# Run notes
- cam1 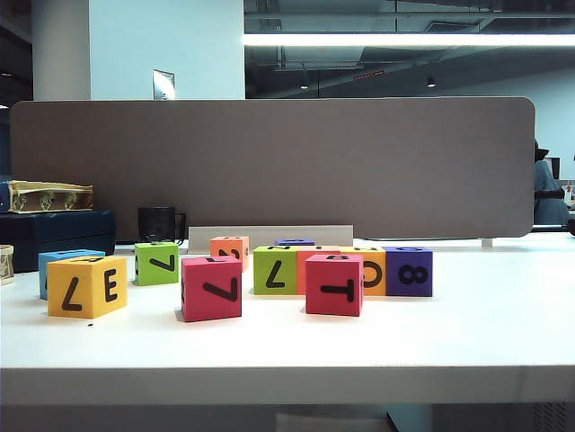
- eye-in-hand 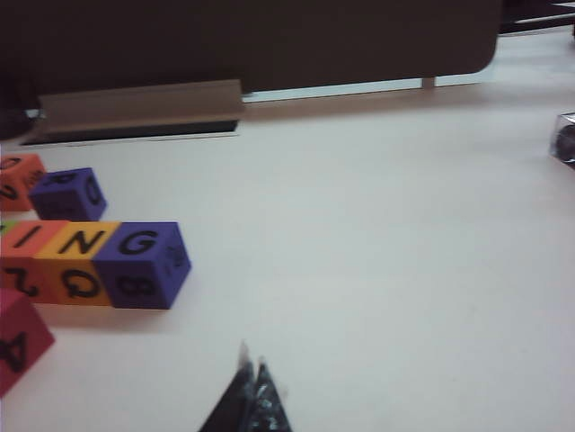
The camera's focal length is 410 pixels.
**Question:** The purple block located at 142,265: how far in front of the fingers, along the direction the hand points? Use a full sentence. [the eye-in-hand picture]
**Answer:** Along the gripper's pointing direction, the purple block located at 142,265 lies ahead of the fingertips by 18 centimetres.

